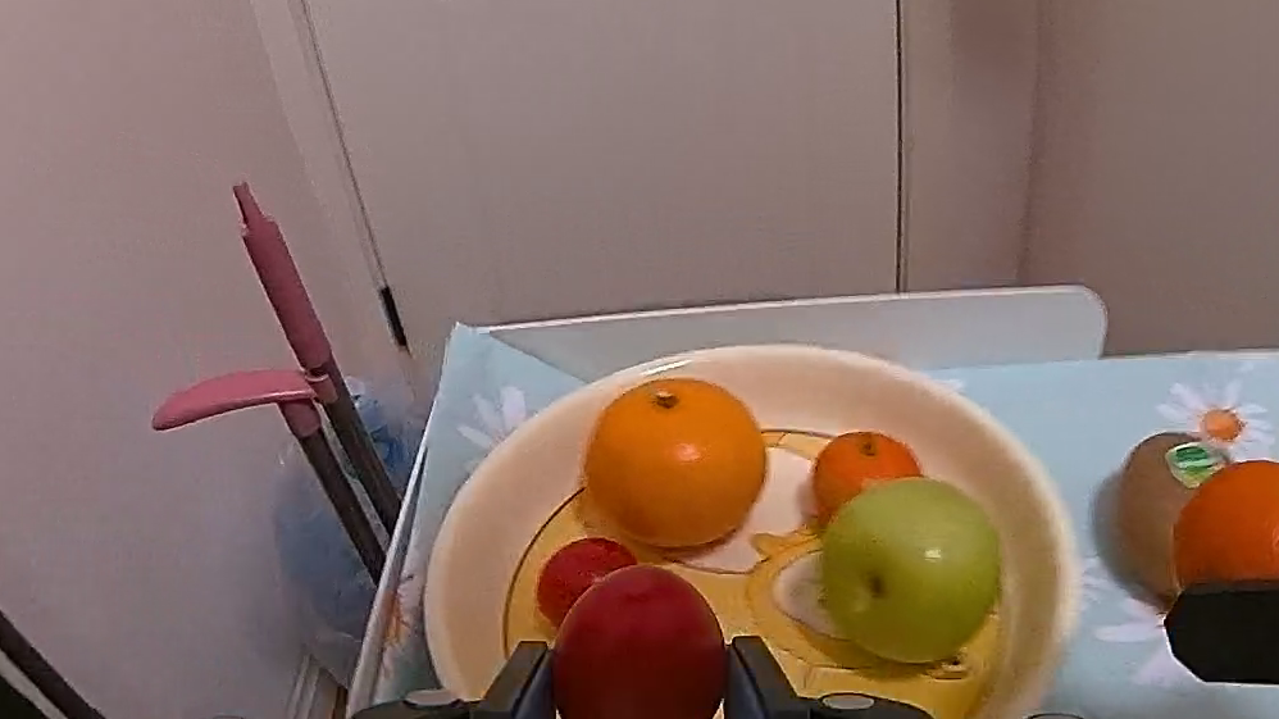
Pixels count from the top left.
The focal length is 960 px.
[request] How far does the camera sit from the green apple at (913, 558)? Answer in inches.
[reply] 9.9 inches from the camera.
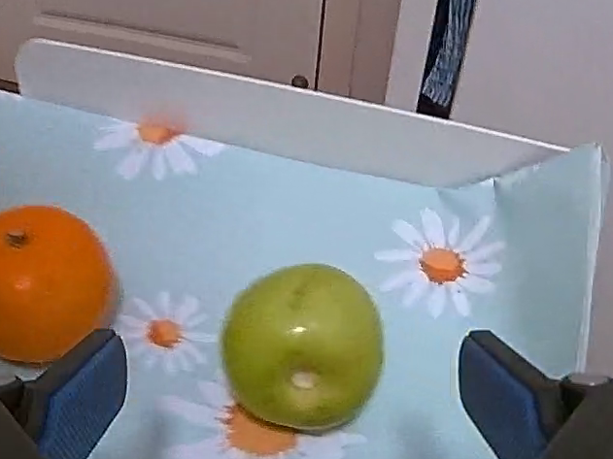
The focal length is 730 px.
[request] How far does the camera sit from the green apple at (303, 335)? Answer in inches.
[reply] 8.4 inches from the camera.
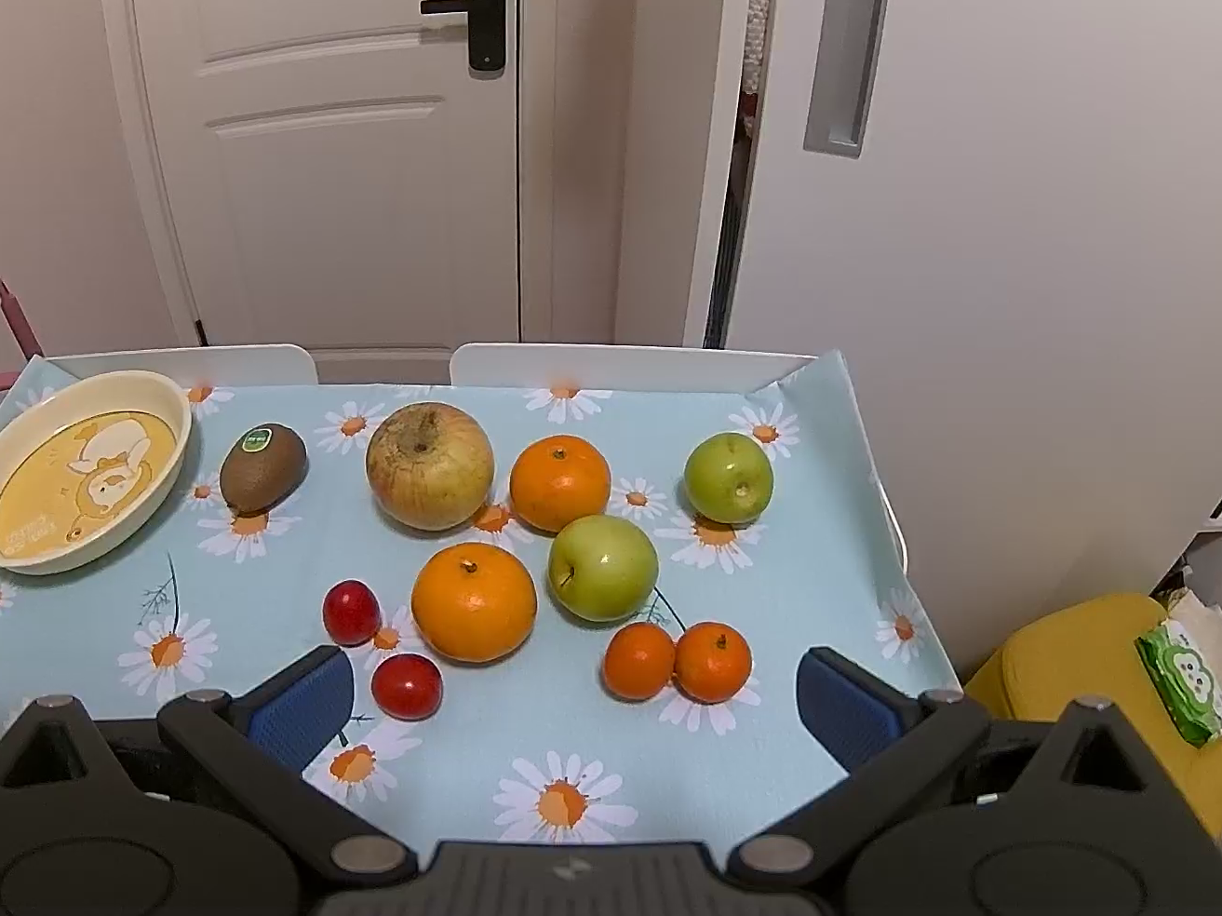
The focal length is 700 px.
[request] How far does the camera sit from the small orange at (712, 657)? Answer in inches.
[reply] 12.4 inches from the camera.
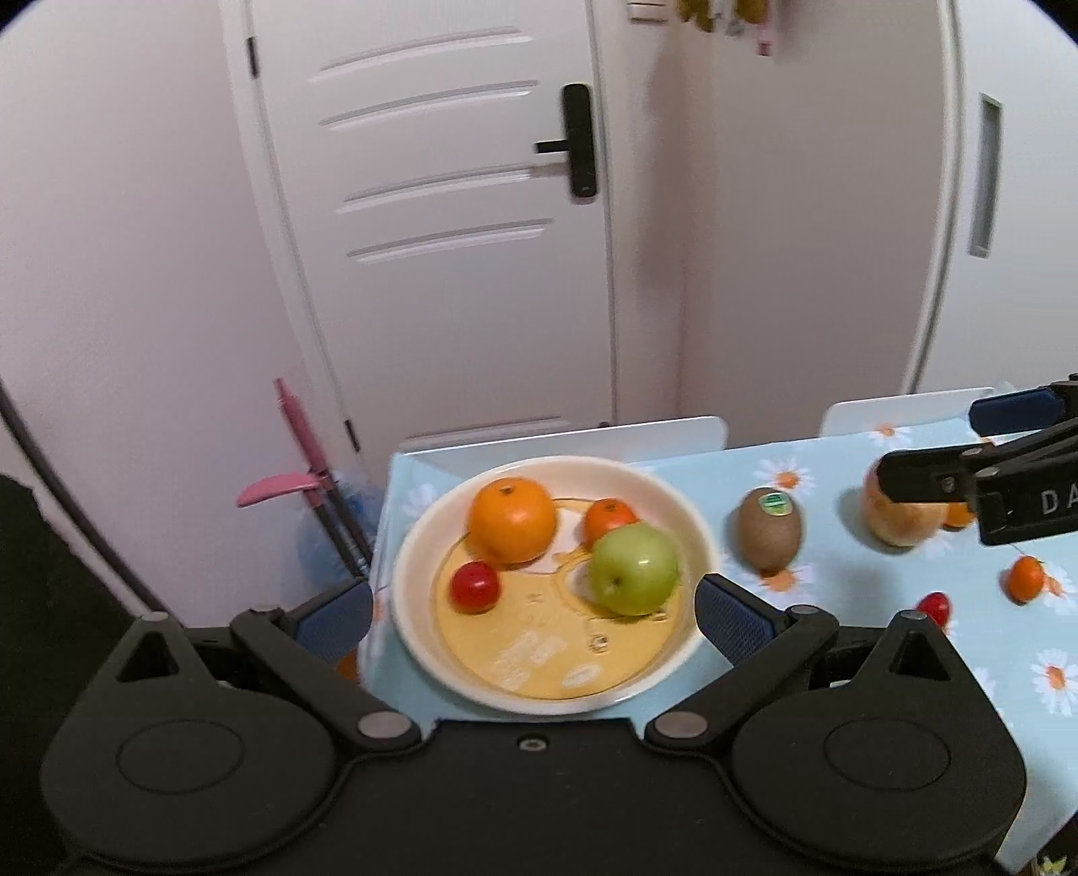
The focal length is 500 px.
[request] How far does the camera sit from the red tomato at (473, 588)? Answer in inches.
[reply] 11.6 inches from the camera.
